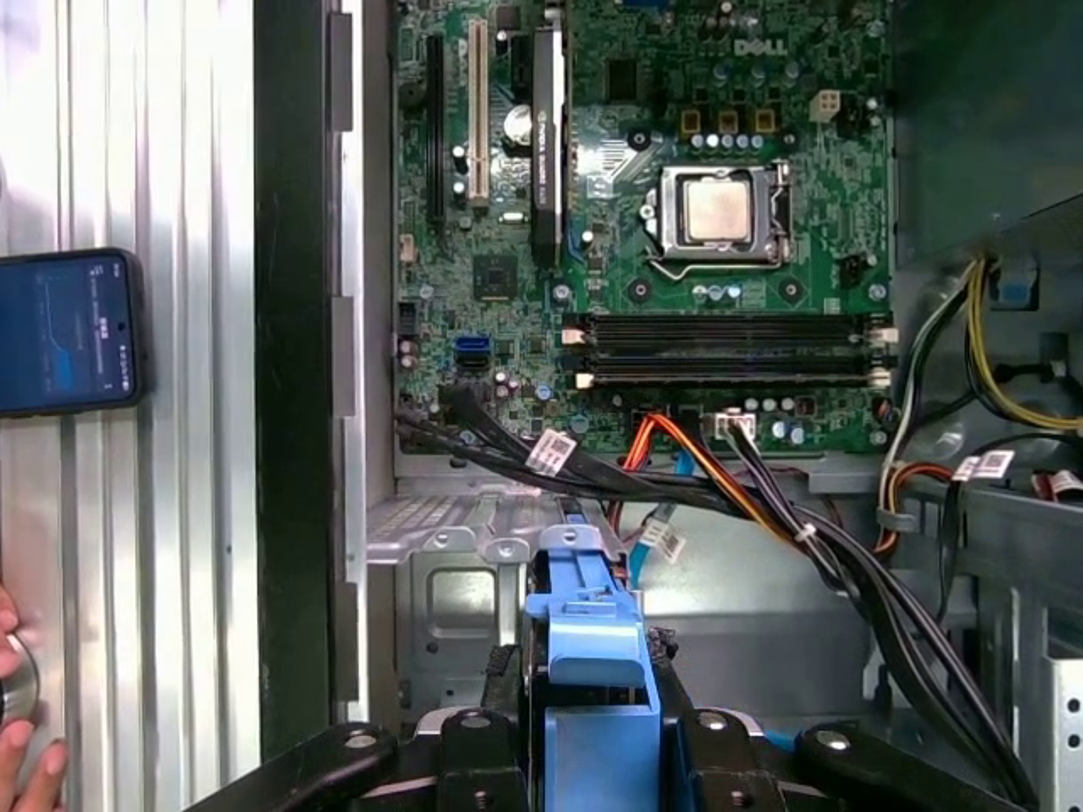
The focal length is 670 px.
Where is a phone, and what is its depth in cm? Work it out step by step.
Location: (73, 356)
Edges: (67, 252), (75, 411)
Size in pixels = √((75 - 67)² + (411 - 252)²) = 159 px
Real size ≈ 7.9 cm
Depth = focal length × real size / size in pixels = 670 × 7.9 / 159 = 33.3 cm
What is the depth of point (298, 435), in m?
0.17
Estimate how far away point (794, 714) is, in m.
0.35
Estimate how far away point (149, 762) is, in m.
0.35
